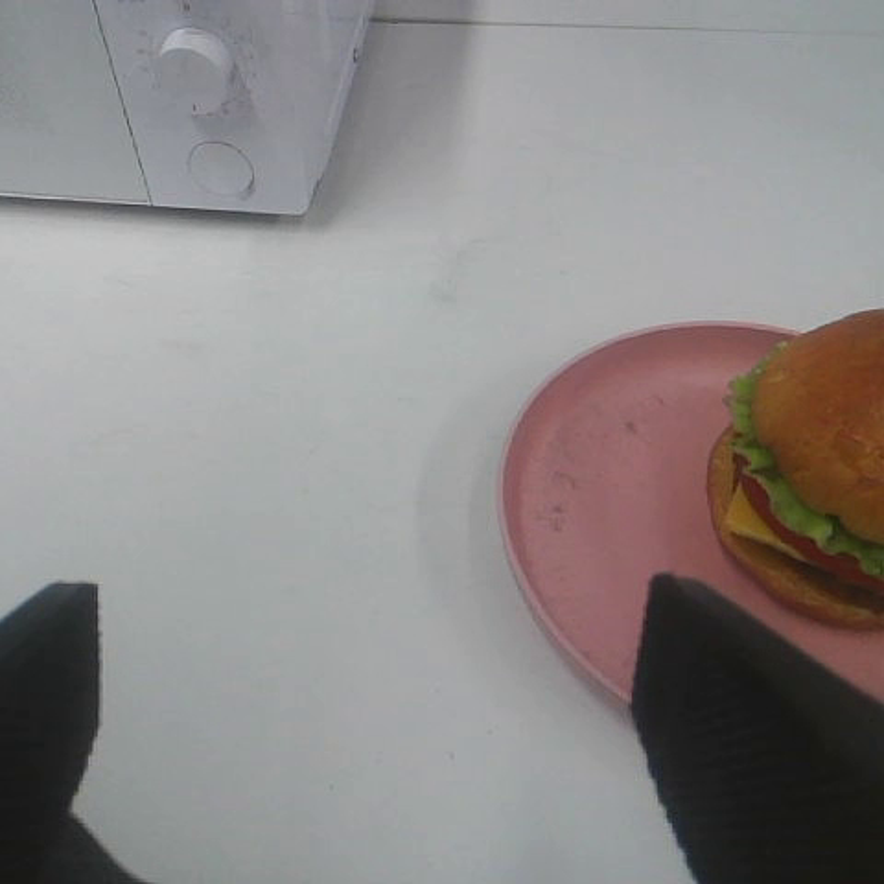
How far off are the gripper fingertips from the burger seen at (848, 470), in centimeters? The burger seen at (848, 470) is 24.1 cm away.
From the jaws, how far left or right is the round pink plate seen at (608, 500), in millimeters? 111 mm right.
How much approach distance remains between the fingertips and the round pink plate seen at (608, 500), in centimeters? It's 26.0 cm.
